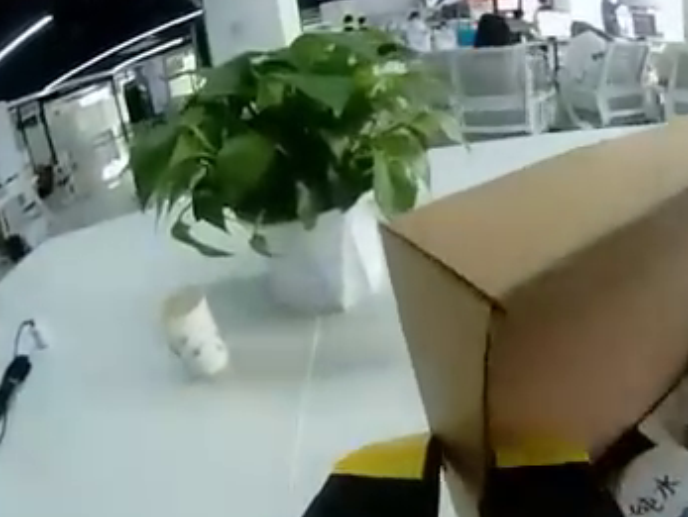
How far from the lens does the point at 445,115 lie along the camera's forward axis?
46.3cm

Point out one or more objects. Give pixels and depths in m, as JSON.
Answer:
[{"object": "white worktop", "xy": [114, 438], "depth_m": 0.380}]

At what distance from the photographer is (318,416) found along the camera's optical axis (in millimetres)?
354

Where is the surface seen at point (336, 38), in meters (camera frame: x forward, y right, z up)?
(0.310, -0.014, 0.177)

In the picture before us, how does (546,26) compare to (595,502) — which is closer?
(595,502)

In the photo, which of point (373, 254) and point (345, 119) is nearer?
point (345, 119)

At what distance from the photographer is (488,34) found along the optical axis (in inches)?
83.73

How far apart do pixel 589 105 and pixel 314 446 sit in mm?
2831

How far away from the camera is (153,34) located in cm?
494.4

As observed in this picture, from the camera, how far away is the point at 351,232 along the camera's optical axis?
0.44m

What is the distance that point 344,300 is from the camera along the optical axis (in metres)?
0.48

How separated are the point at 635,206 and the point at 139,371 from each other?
1.774ft

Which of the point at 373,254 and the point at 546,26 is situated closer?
the point at 373,254

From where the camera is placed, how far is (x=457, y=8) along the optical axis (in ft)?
16.17

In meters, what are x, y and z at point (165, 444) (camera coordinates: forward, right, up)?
(0.361, -0.186, -0.179)

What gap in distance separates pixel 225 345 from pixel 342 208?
0.713ft

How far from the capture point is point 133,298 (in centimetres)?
64.7

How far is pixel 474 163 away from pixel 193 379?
0.65m
